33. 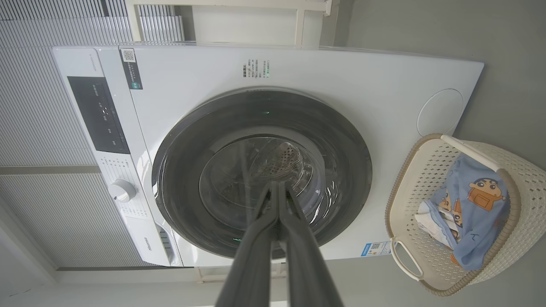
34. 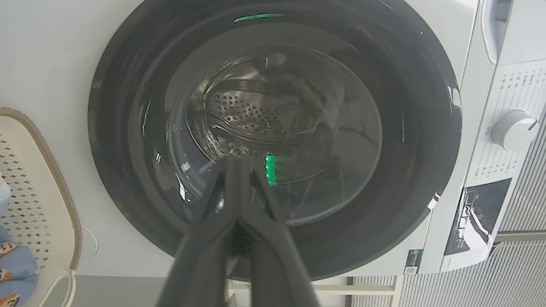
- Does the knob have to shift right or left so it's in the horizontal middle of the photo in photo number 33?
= right
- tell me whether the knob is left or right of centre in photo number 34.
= right
